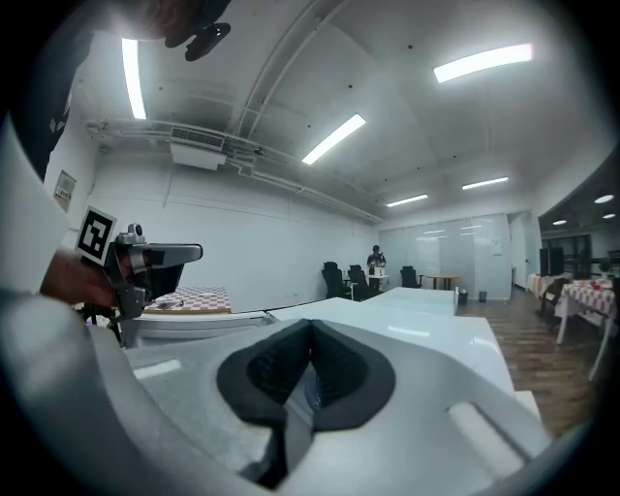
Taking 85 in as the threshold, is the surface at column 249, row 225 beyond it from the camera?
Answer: yes
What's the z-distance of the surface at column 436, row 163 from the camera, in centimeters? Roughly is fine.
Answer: 302 cm
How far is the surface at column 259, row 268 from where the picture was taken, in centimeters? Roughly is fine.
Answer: 312 cm
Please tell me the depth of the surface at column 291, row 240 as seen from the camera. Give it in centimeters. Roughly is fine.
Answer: 364 cm
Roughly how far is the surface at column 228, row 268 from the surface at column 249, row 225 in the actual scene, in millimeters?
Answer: 1033 mm
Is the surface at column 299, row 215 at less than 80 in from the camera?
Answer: no
